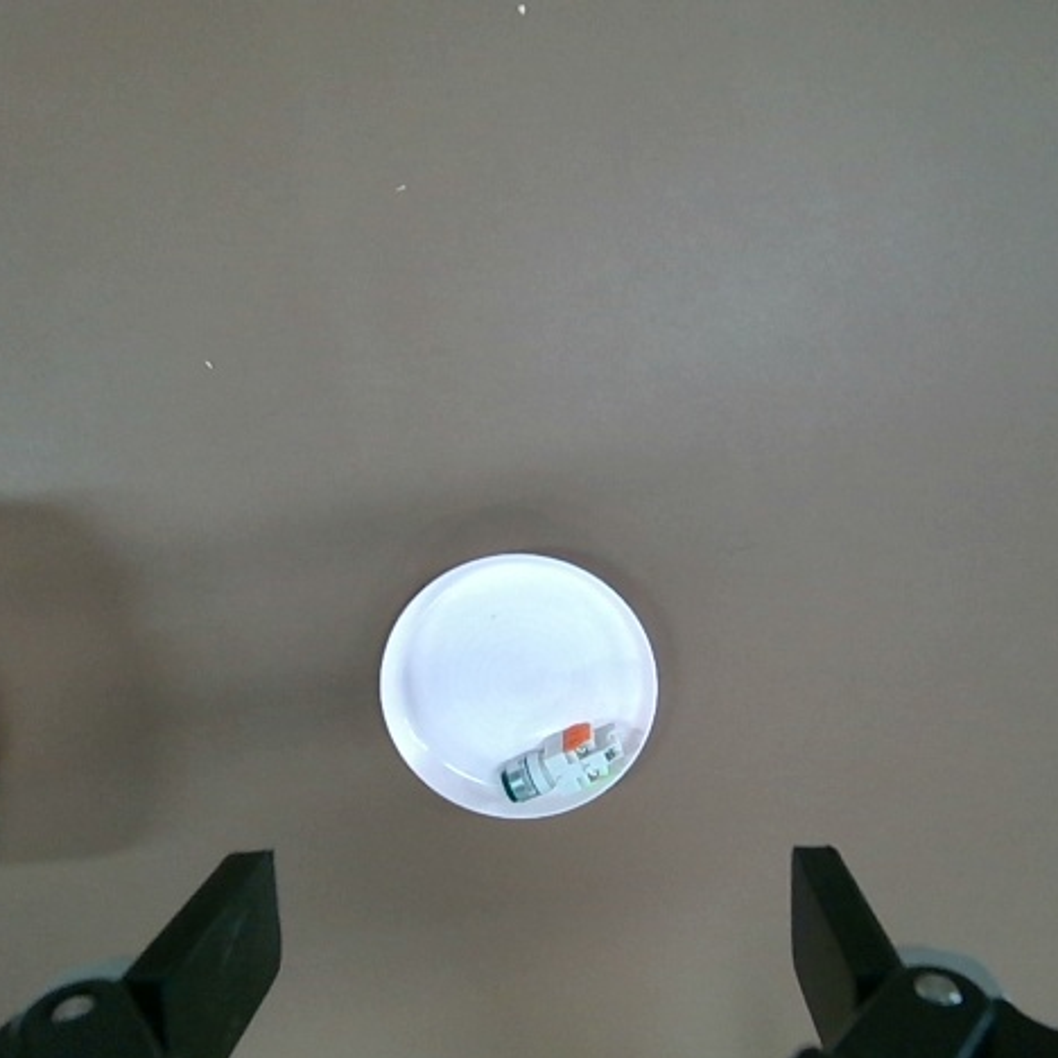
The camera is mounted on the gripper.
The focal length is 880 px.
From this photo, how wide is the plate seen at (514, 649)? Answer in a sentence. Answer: Side to side, the width of the plate seen at (514, 649) is about 18.4 centimeters.
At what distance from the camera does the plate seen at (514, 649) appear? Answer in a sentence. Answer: The plate seen at (514, 649) has a depth from the camera of 59.3 centimeters.
